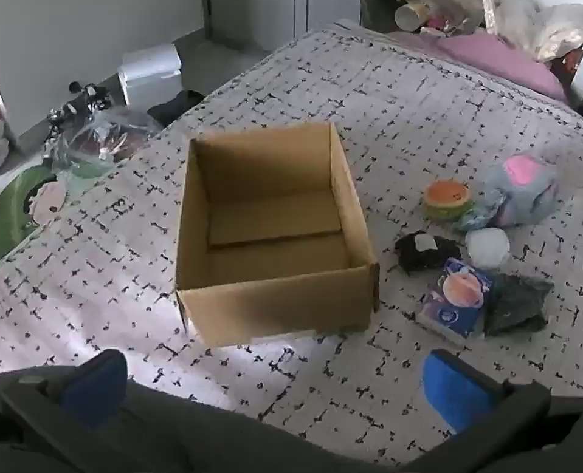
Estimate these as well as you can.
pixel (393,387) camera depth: 0.369 m
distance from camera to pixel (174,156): 0.572 m
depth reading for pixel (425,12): 0.903 m
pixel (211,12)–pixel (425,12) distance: 1.096 m
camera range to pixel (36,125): 1.308 m
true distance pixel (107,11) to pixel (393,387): 1.504 m
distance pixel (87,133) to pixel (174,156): 0.757 m
